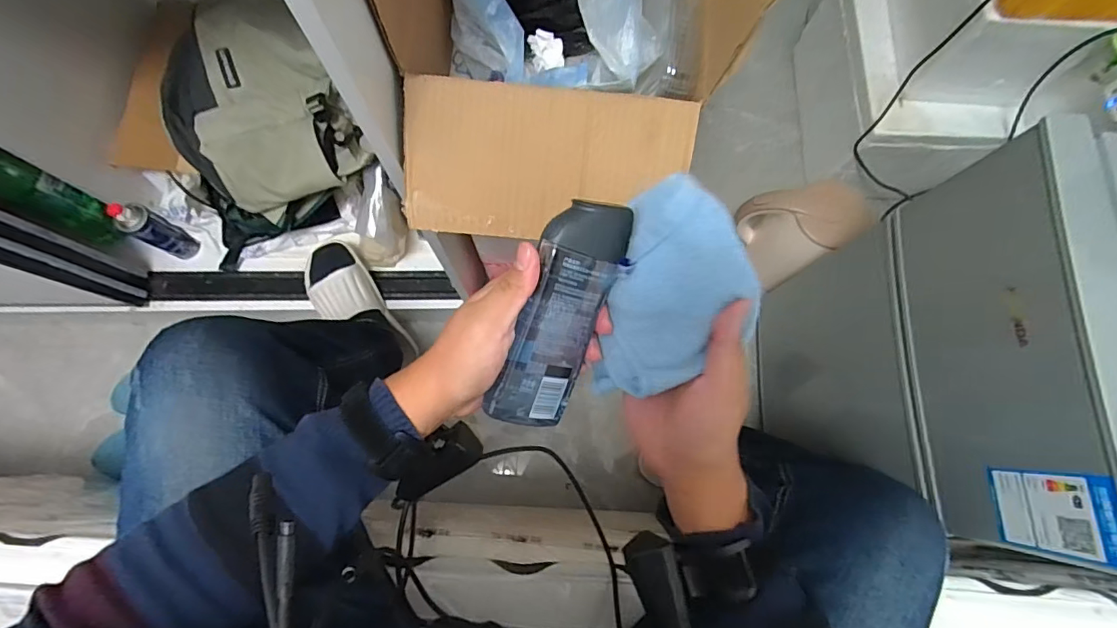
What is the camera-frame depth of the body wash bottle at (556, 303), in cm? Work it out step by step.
Edge pixels: (600, 203), (523, 425)
True size parallel to the image plane ≈ 17.4 cm
Apparent size = √((600 − 523)² + (425 − 203)²) = 235 px
Focal length ≈ 500 px
Distance from the camera = focal length × true size / apparent size = 500 × 17.4 / 235 = 37.0 cm
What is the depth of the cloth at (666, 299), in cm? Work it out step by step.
Edge pixels: (687, 173), (642, 398)
True size parallel to the image plane ≈ 15.7 cm
Apparent size = √((687 − 642)² + (398 − 173)²) = 229 px
Distance from the camera = focal length × true size / apparent size = 500 × 15.7 / 229 = 34.3 cm
